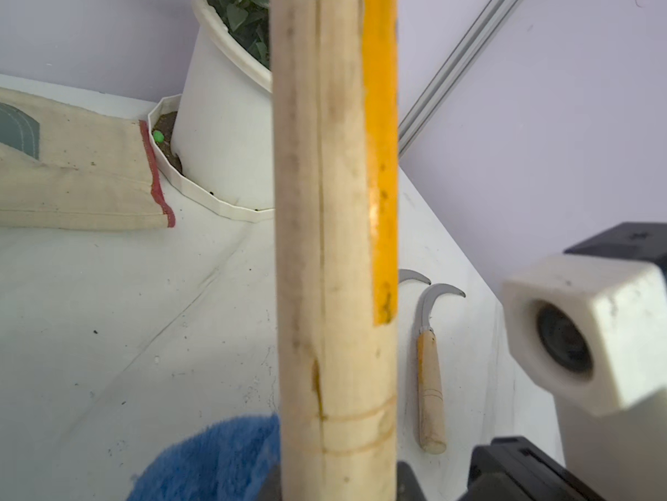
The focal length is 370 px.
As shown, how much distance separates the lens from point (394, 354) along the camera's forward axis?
69mm

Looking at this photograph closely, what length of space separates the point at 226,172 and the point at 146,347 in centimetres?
16.1

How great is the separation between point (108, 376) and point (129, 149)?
19.9 cm

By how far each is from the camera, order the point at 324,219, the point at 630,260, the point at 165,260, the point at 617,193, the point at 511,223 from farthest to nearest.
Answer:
the point at 511,223
the point at 617,193
the point at 165,260
the point at 630,260
the point at 324,219

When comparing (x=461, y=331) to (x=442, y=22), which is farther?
(x=442, y=22)

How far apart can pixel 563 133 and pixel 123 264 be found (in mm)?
646

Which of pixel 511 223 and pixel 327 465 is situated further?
pixel 511 223

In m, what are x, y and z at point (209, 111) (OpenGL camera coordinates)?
(-0.104, 0.109, -0.325)

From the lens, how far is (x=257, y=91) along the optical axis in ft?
0.97

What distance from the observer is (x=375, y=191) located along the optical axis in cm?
6.2

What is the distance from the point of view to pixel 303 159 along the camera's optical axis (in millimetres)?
61

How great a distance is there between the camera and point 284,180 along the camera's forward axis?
0.06 m

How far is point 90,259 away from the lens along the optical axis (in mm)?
276

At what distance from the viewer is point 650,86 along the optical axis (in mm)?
531

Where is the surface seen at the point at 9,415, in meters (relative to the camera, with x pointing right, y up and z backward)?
(-0.171, -0.082, -0.199)

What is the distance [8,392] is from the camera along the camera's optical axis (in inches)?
8.06

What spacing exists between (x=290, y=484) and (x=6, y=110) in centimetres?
36.3

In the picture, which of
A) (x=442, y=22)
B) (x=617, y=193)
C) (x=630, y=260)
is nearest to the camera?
(x=630, y=260)

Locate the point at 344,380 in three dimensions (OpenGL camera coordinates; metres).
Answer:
(0.002, -0.021, -0.063)

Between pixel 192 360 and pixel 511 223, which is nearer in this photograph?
pixel 192 360

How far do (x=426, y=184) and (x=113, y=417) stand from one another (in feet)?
2.22

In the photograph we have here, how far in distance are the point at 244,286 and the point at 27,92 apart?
0.796 ft

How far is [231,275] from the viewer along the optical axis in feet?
1.11
